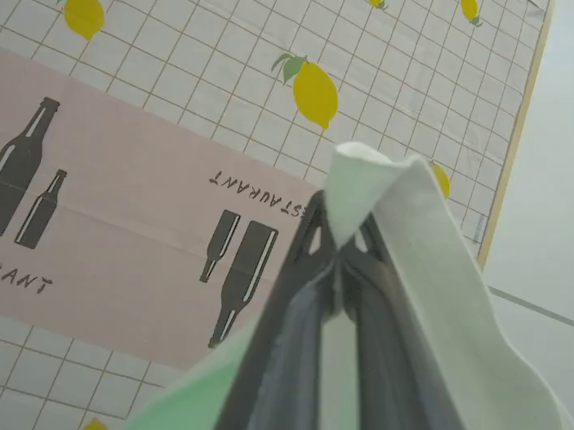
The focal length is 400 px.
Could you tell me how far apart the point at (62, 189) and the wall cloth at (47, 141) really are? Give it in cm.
Somewhere around 6.9 centimeters.
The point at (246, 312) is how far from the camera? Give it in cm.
Close to 60.4 centimeters.
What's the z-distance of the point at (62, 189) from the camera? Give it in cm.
Estimated at 55.9 centimeters.
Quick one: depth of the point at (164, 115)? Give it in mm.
That's 587 millimeters.
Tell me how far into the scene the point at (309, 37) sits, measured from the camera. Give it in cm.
Roughly 63.3 centimeters from the viewpoint.
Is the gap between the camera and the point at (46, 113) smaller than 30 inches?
yes
